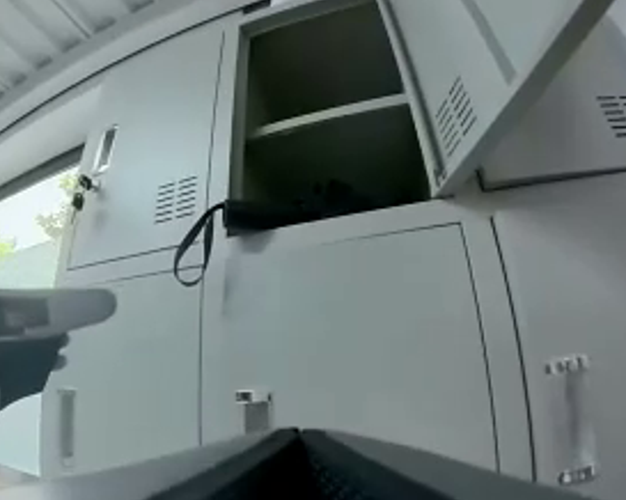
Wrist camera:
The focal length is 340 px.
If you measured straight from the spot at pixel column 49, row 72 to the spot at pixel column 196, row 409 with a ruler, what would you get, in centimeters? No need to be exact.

199 cm

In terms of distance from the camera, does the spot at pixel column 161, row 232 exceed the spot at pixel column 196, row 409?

yes

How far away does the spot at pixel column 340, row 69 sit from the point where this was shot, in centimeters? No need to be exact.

64 cm

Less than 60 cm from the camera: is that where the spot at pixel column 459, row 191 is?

yes

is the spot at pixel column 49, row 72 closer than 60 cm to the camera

no

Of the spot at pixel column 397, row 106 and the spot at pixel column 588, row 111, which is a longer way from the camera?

the spot at pixel column 397, row 106

